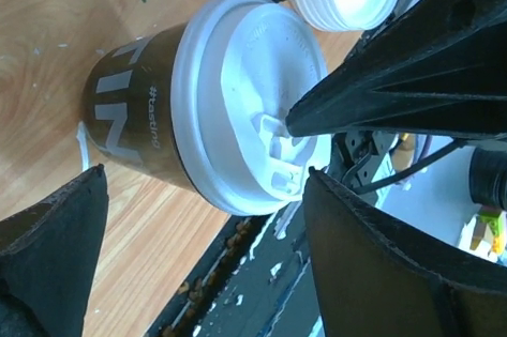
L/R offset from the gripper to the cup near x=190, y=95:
left: 5 mm
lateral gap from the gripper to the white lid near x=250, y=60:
right: 16 mm
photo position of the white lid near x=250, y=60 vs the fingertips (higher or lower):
higher
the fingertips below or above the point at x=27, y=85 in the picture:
below
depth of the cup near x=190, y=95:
159 mm
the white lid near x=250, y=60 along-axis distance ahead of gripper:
44 mm
